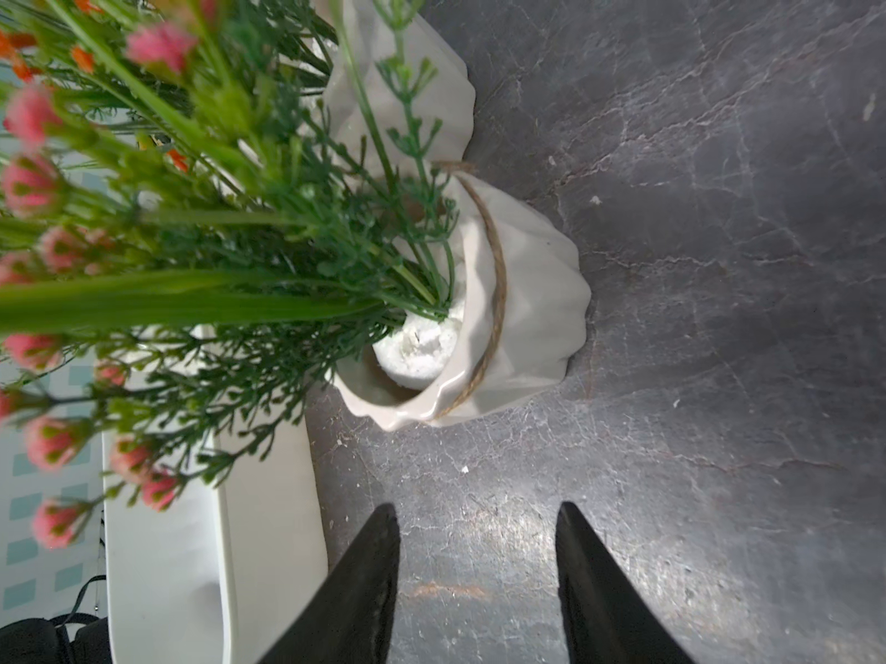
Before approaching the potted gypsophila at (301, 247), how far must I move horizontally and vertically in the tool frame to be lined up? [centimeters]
Left 4.1 cm, then up 6.4 cm
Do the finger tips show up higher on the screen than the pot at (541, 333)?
No
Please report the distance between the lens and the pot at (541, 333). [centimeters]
About 12.9 cm
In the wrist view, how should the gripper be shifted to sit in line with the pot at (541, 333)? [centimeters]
Right 2.0 cm, then up 2.8 cm
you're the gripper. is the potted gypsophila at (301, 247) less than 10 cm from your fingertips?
Yes
